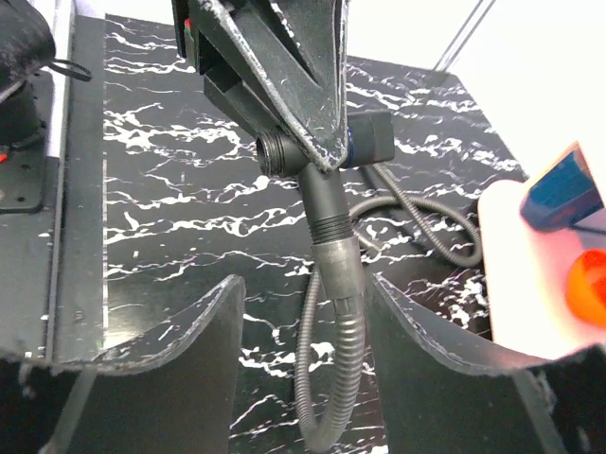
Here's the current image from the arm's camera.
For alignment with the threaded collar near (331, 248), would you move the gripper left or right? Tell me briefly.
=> The threaded collar near (331, 248)? right.
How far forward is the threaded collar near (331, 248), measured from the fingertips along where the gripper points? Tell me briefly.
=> Around 0.019 m to go.
